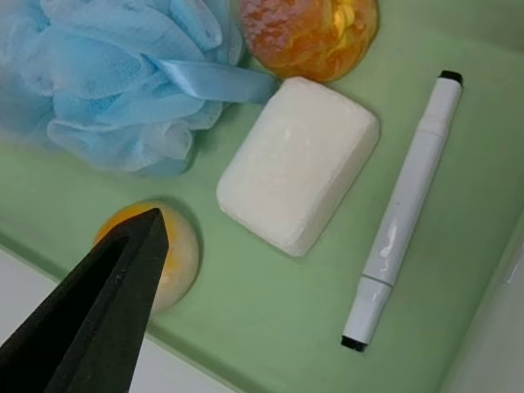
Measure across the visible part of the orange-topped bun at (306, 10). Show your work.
Actual size ~ 7.5 cm
Edges: (240, 10), (377, 10)
Apparent size = 377 - 240 = 137 px
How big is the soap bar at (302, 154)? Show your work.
Actual size ~ 8.5 cm
Edges: (254, 232), (339, 95)
Apparent size = sqrt((339 - 254)**2 + (232 - 95)**2) = 161 px
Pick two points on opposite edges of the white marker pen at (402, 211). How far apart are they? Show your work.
Actual size ~ 15.2 cm
Edges: (352, 348), (454, 72)
Apparent size = sqrt((454 - 352)**2 + (348 - 72)**2) = 294 px
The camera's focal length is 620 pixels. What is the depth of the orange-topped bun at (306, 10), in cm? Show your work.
Depth = focal length * actual size / apparent size = 620 * 7.5 / 137 = 33.9 cm
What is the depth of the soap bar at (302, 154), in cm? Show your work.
Depth = focal length * actual size / apparent size = 620 * 8.5 / 161 = 32.7 cm
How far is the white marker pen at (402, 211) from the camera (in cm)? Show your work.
Depth = focal length * actual size / apparent size = 620 * 15.2 / 294 = 32.1 cm
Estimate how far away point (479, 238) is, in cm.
31.4
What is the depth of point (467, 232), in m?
0.32
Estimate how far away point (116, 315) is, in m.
0.09
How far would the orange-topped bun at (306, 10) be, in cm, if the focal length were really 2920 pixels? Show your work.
Depth = focal length * actual size / apparent size = 2920 * 7.5 / 137 = 159.9 cm
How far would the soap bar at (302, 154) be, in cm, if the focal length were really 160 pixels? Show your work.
Depth = focal length * actual size / apparent size = 160 * 8.5 / 161 = 8.4 cm
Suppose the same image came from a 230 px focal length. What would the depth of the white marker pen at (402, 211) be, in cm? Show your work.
Depth = focal length * actual size / apparent size = 230 * 15.2 / 294 = 11.9 cm
